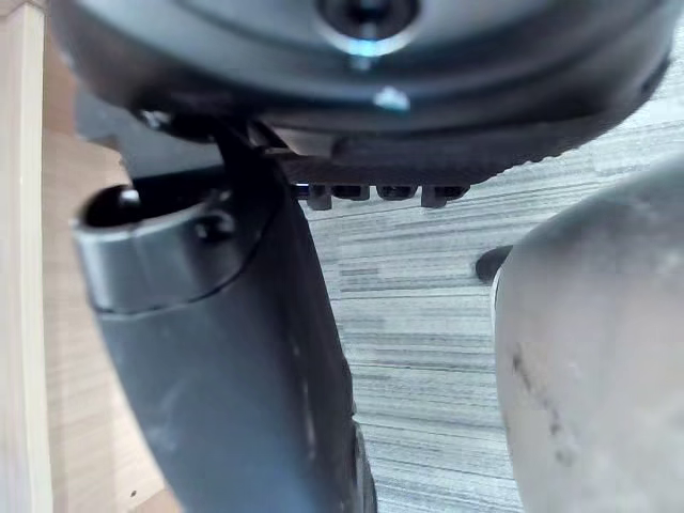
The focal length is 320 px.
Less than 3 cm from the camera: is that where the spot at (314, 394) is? no
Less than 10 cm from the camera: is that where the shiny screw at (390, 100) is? yes
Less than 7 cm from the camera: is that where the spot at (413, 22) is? yes
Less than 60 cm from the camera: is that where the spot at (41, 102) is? yes
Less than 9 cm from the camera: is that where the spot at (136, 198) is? yes
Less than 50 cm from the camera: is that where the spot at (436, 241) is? no
